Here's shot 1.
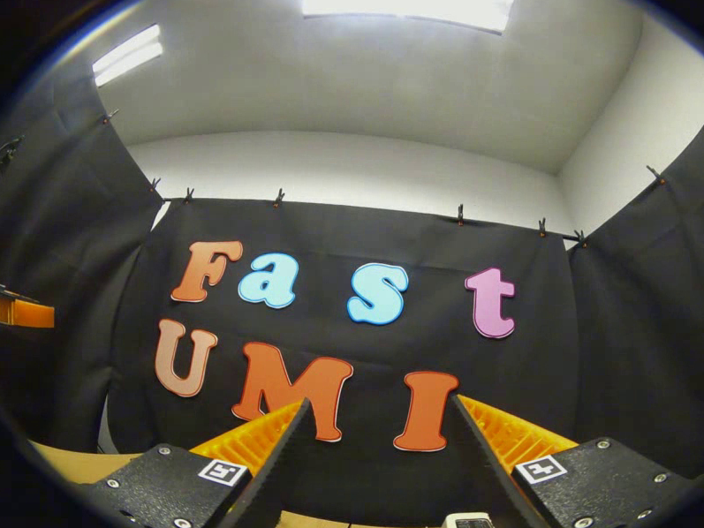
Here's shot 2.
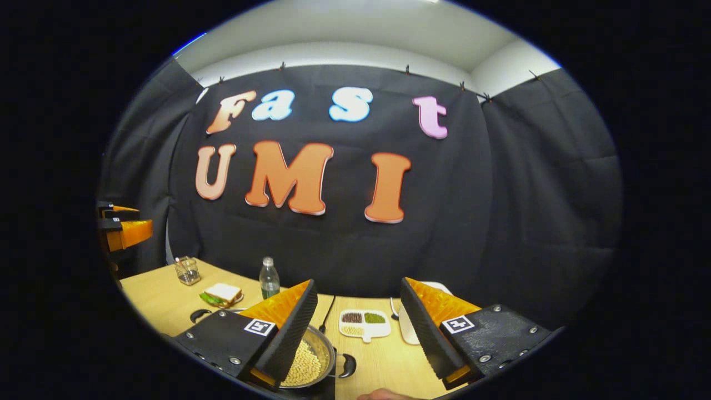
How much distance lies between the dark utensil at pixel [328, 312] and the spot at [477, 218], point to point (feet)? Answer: The vector from the dark utensil at pixel [328, 312] to the spot at [477, 218] has a length of 2.5 ft.
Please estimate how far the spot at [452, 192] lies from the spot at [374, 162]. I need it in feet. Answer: As the crow flies, the spot at [452, 192] to the spot at [374, 162] is 1.1 ft.
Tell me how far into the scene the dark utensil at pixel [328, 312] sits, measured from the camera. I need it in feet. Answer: Looking through the camera, the dark utensil at pixel [328, 312] is about 1.8 ft away.
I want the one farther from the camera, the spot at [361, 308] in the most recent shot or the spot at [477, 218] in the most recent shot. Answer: Of the two, the spot at [361, 308] in the most recent shot and the spot at [477, 218] in the most recent shot, the farther is the spot at [477, 218] in the most recent shot.
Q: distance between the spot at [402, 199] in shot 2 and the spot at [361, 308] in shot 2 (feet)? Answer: The 3D distance between the spot at [402, 199] in shot 2 and the spot at [361, 308] in shot 2 comes to 1.6 ft.
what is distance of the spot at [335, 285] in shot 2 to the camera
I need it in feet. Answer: The distance between the lens and the spot at [335, 285] in shot 2 is 2.3 ft.
